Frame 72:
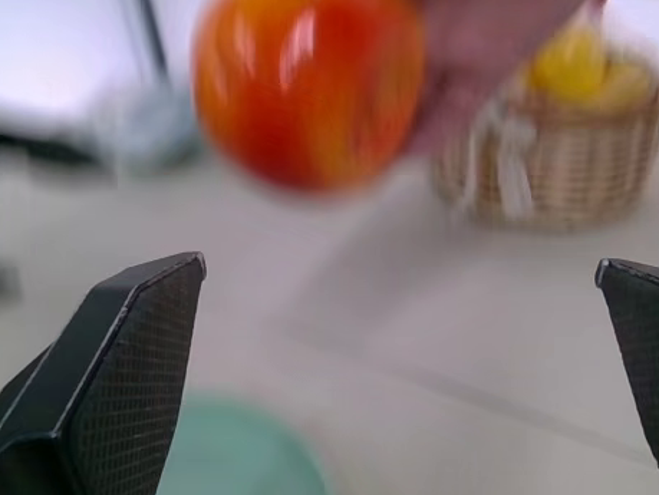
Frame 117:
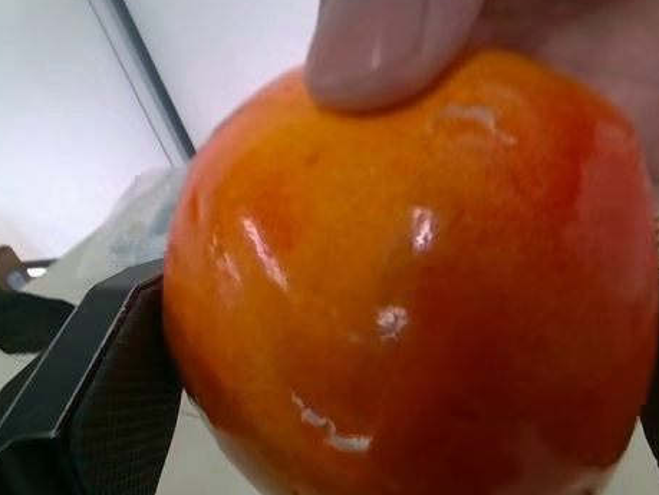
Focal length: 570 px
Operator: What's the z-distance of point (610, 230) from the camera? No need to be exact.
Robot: About 7 centimetres
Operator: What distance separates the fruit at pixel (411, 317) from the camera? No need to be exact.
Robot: About 6 centimetres
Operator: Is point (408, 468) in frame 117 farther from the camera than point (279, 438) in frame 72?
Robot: No
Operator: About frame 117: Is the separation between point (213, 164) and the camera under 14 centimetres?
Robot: Yes
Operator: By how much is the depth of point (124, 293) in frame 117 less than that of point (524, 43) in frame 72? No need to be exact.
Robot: 10 centimetres
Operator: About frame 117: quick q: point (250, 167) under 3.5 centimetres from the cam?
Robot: No
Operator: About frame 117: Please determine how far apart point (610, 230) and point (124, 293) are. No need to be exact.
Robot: About 6 centimetres
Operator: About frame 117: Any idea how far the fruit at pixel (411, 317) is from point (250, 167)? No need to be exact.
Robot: About 3 centimetres
